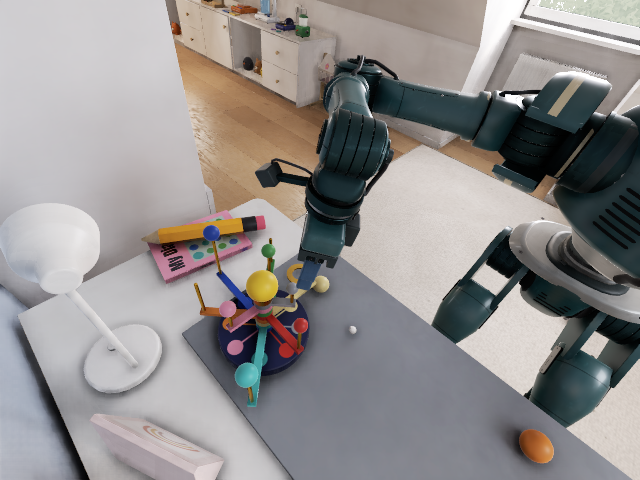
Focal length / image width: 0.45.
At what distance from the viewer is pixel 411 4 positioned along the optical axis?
2.14 m

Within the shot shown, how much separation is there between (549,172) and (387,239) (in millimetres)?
1298

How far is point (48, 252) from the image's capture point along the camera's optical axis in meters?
0.34

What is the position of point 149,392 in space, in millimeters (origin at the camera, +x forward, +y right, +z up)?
(509, -291, -260)

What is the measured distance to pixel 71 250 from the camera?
1.154ft

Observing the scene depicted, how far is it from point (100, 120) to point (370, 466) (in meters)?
0.81

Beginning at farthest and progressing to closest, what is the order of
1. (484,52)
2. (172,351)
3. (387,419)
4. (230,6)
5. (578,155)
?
(230,6)
(484,52)
(172,351)
(387,419)
(578,155)

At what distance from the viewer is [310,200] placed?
33.8cm

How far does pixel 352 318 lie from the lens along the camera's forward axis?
25.07 inches

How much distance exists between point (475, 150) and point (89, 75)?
112.97 inches

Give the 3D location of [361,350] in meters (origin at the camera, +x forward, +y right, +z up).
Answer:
(0.590, 0.082, -0.218)

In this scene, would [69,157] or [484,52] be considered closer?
[69,157]

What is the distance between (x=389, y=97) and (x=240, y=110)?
2607mm

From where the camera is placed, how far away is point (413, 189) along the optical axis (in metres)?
2.17

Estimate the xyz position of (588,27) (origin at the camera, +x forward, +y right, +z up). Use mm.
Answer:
(2070, 1862, 1473)

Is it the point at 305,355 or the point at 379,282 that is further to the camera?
the point at 379,282

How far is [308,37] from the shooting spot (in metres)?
2.67

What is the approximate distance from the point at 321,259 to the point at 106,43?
1.910ft

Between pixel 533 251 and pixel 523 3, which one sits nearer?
pixel 533 251

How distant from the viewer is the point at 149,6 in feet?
1.86

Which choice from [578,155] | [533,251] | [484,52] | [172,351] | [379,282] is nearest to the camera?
[578,155]

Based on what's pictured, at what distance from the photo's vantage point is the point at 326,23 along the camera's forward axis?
110.47 inches

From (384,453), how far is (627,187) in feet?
1.70
